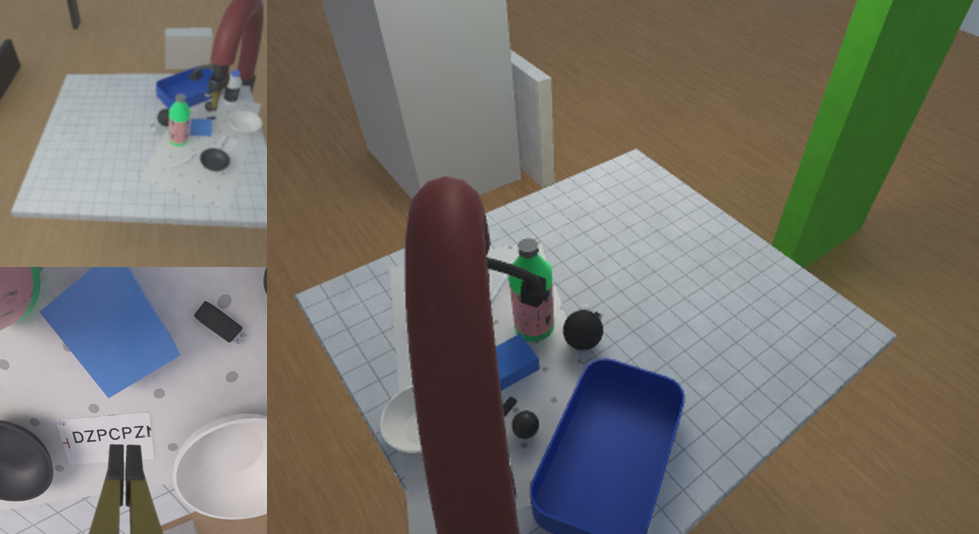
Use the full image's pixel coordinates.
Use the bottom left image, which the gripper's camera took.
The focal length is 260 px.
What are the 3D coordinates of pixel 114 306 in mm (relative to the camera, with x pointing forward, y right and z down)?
(155, -11, -57)

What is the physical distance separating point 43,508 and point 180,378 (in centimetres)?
21.9

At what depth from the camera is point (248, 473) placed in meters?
0.249

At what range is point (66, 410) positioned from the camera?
227 millimetres

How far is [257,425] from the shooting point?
0.727ft

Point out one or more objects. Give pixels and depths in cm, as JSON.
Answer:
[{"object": "card", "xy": [103, 432], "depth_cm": 23.7}, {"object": "block", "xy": [111, 328], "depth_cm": 16.1}, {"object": "plug", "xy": [219, 323], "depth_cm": 18.1}, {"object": "bowl", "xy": [238, 467], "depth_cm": 24.9}]

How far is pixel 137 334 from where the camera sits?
0.163m

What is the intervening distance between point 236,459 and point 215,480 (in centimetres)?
2.9

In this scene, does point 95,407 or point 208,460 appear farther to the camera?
point 208,460

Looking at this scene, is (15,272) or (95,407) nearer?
(15,272)

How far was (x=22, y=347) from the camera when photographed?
0.199m

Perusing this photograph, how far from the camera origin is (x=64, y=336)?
0.538 feet

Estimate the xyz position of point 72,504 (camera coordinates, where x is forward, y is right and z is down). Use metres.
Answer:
(0.288, -0.070, 0.119)

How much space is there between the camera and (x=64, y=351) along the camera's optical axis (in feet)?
0.657

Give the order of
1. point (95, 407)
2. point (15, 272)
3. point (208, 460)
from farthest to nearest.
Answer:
point (208, 460), point (95, 407), point (15, 272)

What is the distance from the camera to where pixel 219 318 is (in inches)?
7.08

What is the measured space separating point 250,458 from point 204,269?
16.9 cm

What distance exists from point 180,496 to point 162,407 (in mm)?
80
